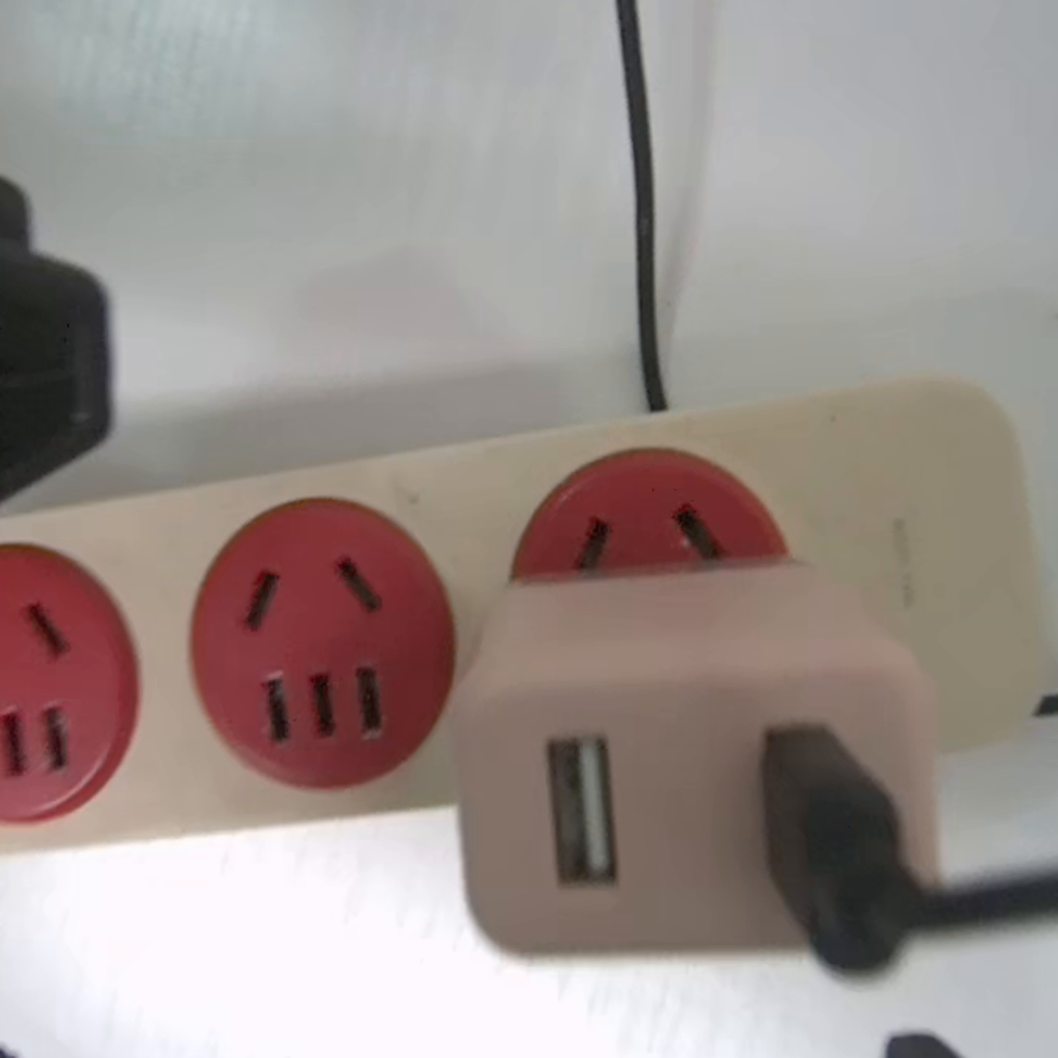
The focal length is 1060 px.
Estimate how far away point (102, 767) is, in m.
0.143
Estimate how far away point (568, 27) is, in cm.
17.4
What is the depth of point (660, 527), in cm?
13.5
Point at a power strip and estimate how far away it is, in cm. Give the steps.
Location: (881, 475)
Endpoints: (200, 486), (238, 826)
Size in pixels = sqrt((238 - 200)^2 + (826 - 486)^2) = 342 px
Actual size ≈ 4.3 cm
Depth = focal length * actual size / size in pixels = 1060 * 4.3 / 342 = 13.3 cm
